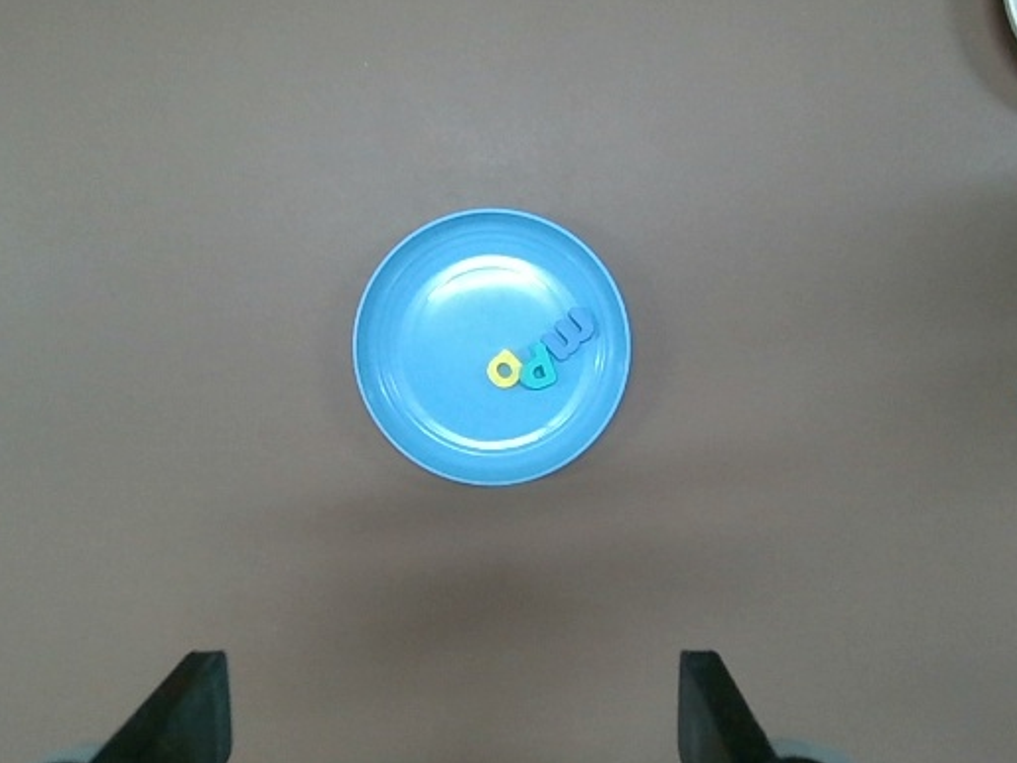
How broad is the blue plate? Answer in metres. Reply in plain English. Edge to edge, the blue plate spans 0.20m.
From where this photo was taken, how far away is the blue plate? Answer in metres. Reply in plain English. In this image, the depth of the blue plate is roughly 0.56m.
